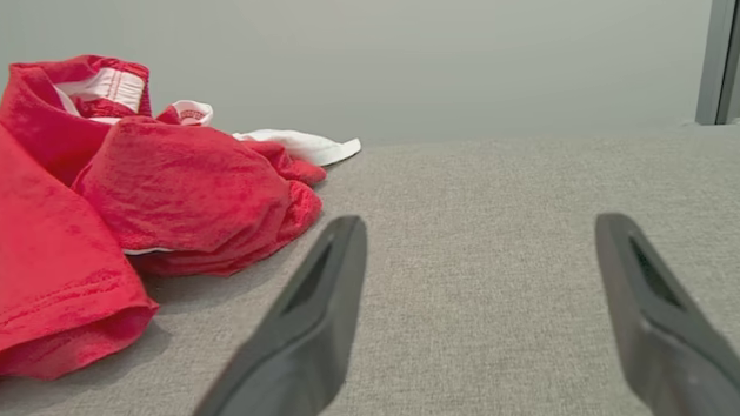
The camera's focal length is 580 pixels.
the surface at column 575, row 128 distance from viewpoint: 69.9 cm
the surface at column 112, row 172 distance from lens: 28.8 cm
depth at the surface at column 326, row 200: 39.4 cm
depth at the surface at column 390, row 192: 39.3 cm
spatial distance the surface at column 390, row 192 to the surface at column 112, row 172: 16.5 cm
